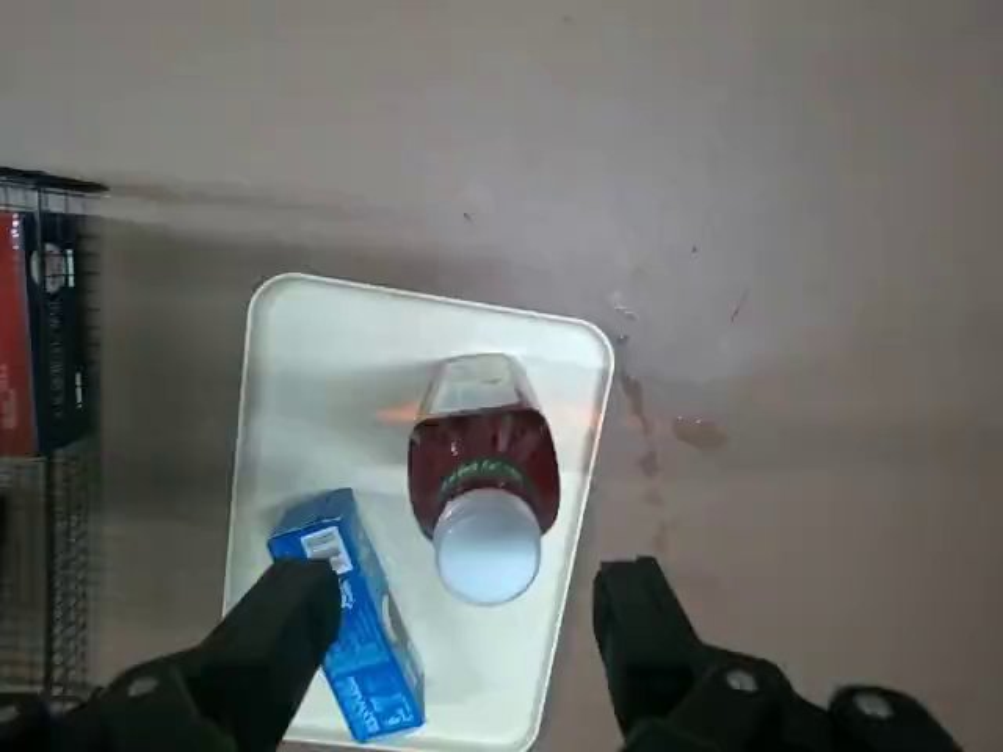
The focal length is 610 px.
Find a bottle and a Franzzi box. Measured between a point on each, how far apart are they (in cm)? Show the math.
Bottle: pixel (481, 458), depth ~ 26.0 cm
Franzzi box: pixel (370, 666), depth ~ 43.1 cm
Difference in the image plane ~ 19.2 cm
Depth difference = 43.1 - 26.0 = 17.1 cm
Total distance = sqrt(difference in the image plane**2 + depth difference**2) = sqrt(19.2**2 + 17.1**2) = 25.7 cm
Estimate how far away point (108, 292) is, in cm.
42.6
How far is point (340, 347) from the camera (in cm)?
44.3
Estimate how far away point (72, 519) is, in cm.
45.7
